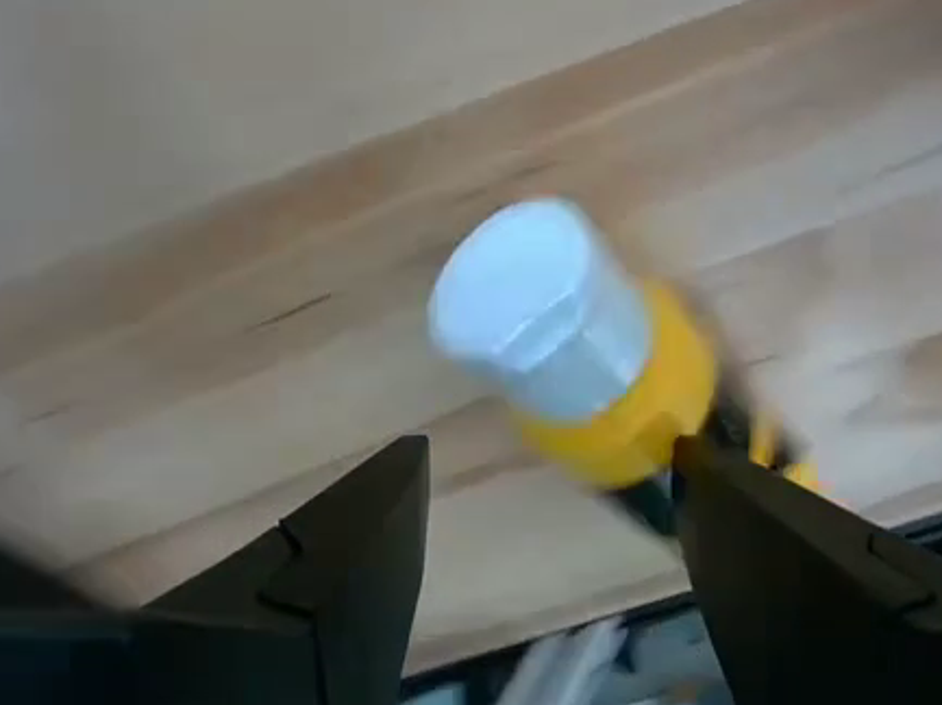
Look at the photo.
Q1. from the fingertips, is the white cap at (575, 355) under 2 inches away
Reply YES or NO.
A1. YES

